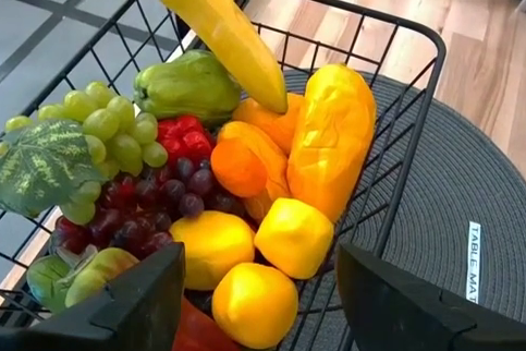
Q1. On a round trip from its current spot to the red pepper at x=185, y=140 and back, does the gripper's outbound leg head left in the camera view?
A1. yes

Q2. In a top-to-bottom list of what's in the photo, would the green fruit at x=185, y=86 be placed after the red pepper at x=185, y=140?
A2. no

